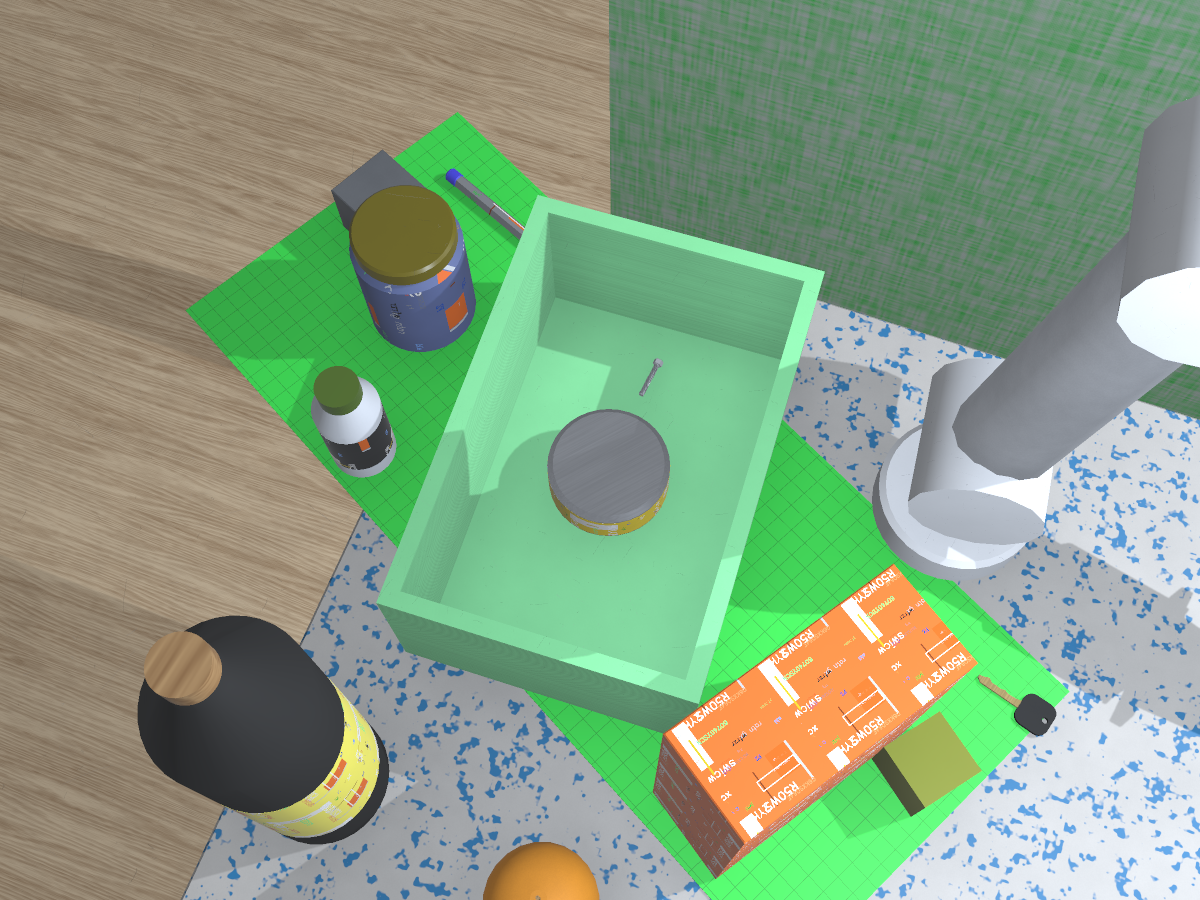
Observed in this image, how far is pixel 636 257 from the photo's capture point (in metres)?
0.91

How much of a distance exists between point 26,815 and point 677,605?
1213mm

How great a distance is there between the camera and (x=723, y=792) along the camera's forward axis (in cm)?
66.1

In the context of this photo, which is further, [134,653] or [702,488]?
[134,653]

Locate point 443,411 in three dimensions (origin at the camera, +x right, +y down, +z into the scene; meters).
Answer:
(-0.115, -0.028, 0.970)

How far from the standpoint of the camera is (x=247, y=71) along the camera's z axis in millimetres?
2193

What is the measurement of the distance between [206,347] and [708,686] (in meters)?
1.33

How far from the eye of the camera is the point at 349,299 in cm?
100.6

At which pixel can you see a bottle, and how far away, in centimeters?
[260, 730], 62.7 centimeters

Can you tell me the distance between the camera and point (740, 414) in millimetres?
963

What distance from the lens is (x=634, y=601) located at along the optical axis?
2.984 ft

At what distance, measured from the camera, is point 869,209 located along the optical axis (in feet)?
4.35

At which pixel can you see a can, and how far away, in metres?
[608,472], 0.909 metres

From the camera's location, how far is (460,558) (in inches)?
36.34

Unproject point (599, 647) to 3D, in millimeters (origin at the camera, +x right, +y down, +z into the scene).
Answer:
(0, 134, 898)

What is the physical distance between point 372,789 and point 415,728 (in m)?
0.07

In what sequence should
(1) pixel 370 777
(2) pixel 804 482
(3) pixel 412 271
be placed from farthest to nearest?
(2) pixel 804 482 > (3) pixel 412 271 > (1) pixel 370 777

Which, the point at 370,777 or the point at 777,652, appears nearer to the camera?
the point at 777,652

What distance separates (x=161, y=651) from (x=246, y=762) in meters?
0.08
